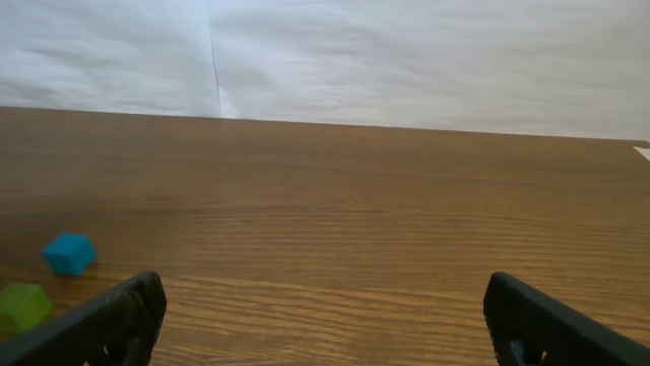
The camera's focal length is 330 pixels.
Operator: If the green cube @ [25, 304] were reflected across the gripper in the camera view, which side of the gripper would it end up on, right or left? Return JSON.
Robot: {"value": "right"}
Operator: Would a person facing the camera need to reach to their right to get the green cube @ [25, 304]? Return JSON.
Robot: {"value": "yes"}
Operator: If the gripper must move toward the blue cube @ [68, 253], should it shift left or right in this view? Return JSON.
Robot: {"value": "left"}
